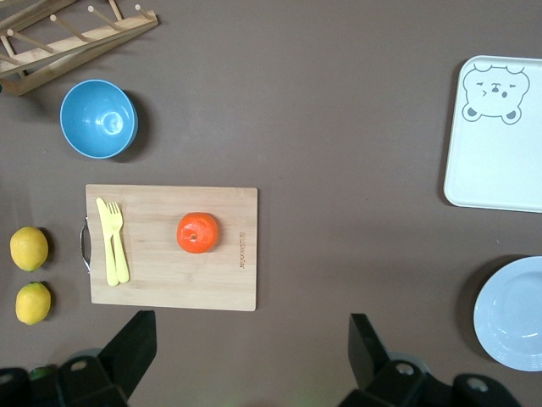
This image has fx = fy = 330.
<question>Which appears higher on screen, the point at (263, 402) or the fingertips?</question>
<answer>The fingertips.</answer>
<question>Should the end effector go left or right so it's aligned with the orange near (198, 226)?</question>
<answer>Left.</answer>
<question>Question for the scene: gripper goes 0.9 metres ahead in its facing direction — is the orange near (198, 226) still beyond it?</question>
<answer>No</answer>
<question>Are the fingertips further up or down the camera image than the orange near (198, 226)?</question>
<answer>Down.</answer>
